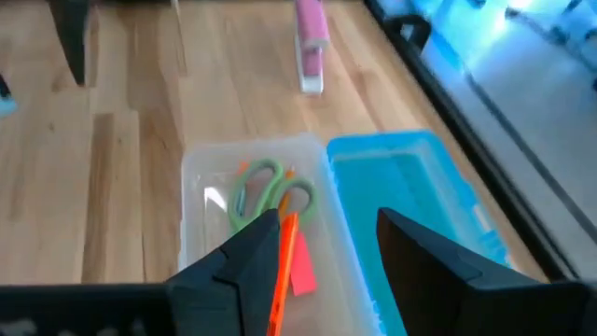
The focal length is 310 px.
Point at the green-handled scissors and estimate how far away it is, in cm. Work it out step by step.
Position in the image: (281, 183)
Edge pixels: (231, 196), (314, 187)
Span in pixels = √((314 − 231)² + (196 − 187)²) = 83 px
Physical span ≈ 7.6 cm
Depth = focal length × physical span ÷ span in pixels = 310 × 7.6 ÷ 83 = 28.4 cm
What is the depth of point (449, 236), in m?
0.302
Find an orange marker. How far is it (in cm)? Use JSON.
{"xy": [289, 228], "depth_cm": 25.5}
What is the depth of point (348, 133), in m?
0.359
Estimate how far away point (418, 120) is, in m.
0.391
